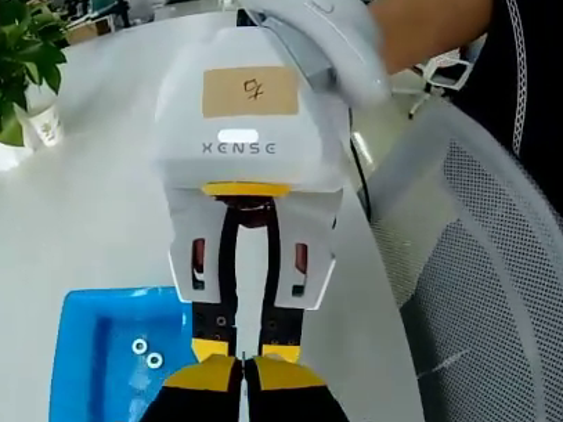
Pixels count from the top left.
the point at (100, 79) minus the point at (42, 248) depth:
0.374 m.
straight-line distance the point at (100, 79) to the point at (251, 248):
0.728 m.
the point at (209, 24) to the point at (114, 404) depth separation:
0.860 m.
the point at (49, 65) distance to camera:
0.363 m.
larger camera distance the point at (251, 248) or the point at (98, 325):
The point at (251, 248).
